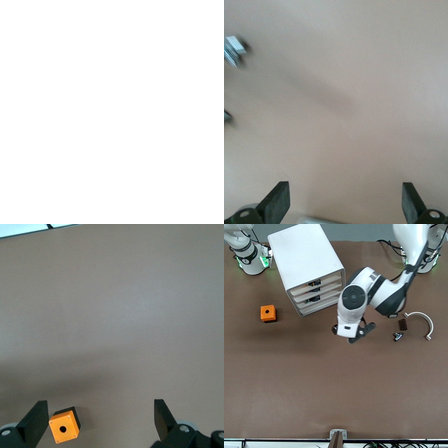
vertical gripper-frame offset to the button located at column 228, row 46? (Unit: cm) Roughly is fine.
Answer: 17 centimetres up
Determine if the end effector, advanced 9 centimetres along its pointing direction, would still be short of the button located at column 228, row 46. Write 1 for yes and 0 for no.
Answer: 1
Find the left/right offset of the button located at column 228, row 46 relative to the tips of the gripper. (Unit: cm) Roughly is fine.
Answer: 21 centimetres to the left
